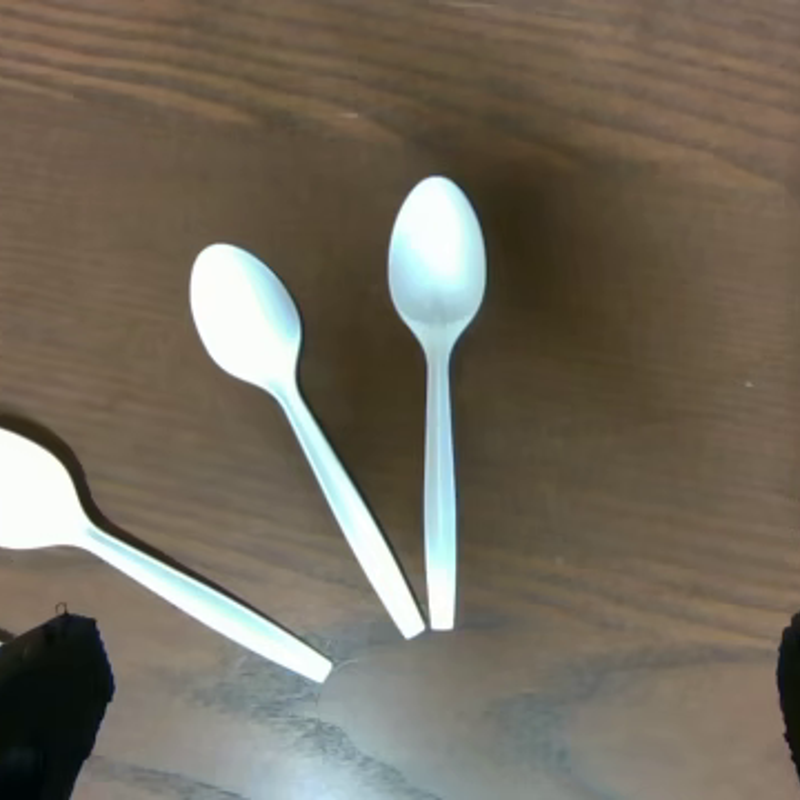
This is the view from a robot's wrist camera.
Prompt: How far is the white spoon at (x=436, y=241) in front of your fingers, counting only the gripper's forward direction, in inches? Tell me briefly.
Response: Approx. 8.0 inches.

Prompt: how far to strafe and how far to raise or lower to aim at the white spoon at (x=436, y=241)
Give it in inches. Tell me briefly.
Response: About 0.0 inches to the right and 0.2 inches up.

